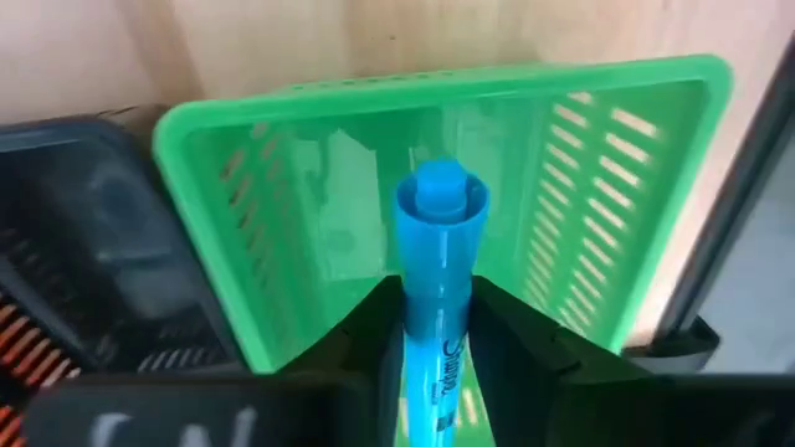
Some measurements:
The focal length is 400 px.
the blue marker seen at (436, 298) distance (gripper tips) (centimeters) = 2.7
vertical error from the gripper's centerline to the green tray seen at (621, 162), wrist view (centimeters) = up by 3.5
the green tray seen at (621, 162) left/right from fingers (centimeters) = right by 4.8
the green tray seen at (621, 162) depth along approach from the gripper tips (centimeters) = 0.9
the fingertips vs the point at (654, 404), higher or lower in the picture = higher
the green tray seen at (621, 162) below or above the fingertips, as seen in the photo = above
